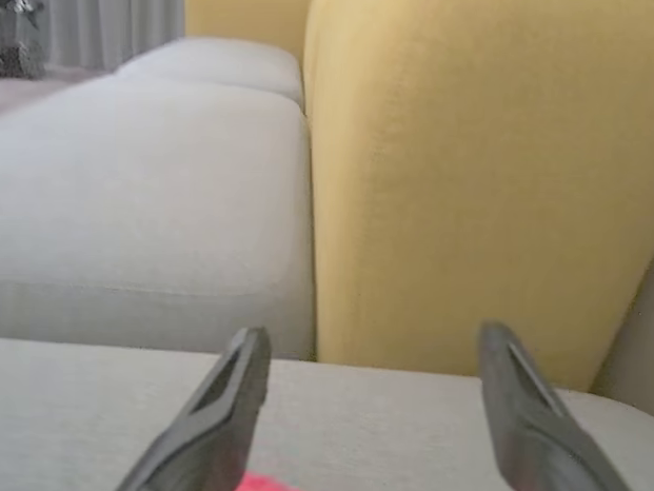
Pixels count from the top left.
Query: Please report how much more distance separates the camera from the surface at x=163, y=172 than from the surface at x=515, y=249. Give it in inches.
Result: 11.2
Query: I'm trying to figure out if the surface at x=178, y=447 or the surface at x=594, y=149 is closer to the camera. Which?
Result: surface at x=178, y=447
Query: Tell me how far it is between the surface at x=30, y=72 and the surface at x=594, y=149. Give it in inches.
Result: 130.1
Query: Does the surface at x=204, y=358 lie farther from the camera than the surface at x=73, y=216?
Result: No
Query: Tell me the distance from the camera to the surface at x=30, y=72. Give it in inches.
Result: 119.4
